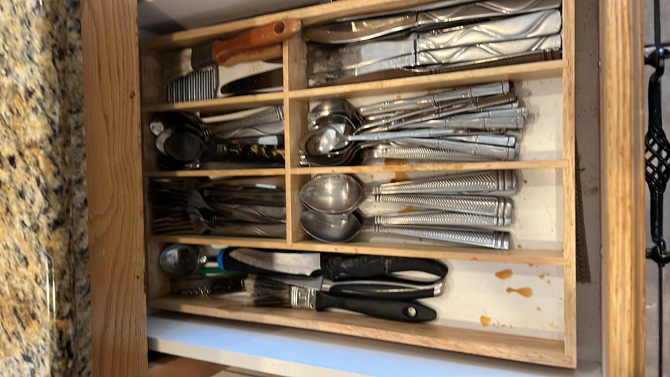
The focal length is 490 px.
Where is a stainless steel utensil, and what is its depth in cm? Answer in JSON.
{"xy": [354, 228], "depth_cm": 46.1}
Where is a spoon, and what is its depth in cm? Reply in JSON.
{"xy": [429, 192], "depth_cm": 44.1}
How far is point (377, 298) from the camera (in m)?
0.456
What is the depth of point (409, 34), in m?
0.436
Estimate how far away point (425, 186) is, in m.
0.438
